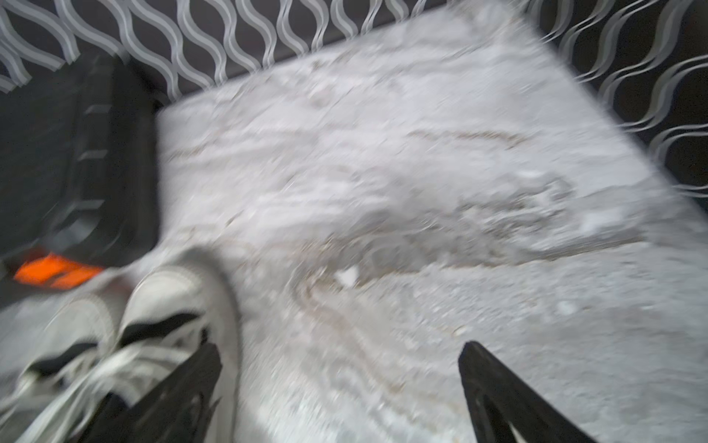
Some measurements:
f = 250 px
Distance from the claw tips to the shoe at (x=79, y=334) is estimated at twenty-seven centimetres.
